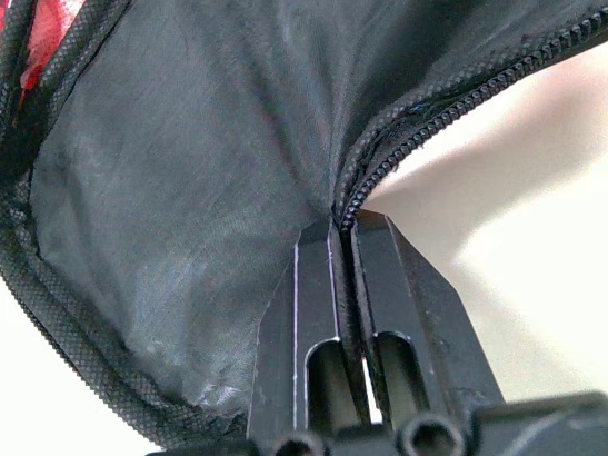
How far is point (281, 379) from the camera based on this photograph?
0.201 ft

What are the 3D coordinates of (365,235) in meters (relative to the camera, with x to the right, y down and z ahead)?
(0.011, 0.001, 0.078)

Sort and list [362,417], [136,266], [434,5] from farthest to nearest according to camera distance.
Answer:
[136,266] > [434,5] > [362,417]

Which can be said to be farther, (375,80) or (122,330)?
(122,330)

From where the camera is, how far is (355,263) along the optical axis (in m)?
0.076

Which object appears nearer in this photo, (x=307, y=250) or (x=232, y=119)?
(x=307, y=250)

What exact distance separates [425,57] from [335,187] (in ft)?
0.109

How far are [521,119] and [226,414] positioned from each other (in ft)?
0.329

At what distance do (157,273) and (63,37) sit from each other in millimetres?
81

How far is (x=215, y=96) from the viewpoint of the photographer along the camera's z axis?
4.58 inches

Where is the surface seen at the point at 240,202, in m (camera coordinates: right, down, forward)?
(-0.016, -0.006, 0.113)

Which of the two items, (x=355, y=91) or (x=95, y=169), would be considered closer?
(x=355, y=91)

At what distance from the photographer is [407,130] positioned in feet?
0.270

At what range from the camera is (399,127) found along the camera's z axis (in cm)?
8.4

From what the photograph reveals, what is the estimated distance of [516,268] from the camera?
0.106m

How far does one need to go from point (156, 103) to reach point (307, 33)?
0.166 ft

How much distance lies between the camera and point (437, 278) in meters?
0.070

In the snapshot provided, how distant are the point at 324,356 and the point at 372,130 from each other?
0.044 meters

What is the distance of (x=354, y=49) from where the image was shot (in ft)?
0.312

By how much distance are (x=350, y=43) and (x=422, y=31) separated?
0.62 inches

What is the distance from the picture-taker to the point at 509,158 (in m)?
0.105

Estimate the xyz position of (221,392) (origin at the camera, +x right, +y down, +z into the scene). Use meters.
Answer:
(-0.020, 0.040, 0.108)

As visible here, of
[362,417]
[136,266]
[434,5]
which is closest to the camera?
[362,417]
